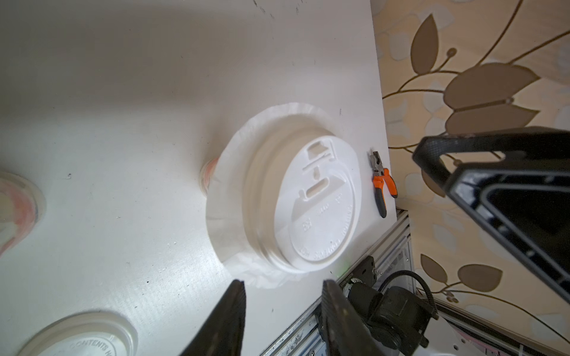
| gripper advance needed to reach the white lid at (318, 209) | 0.04m |
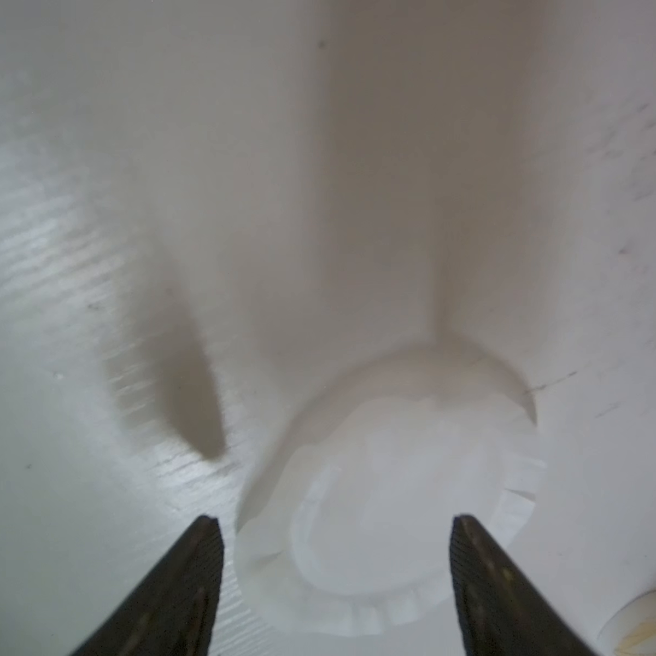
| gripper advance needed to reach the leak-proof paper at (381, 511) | 0.03m |
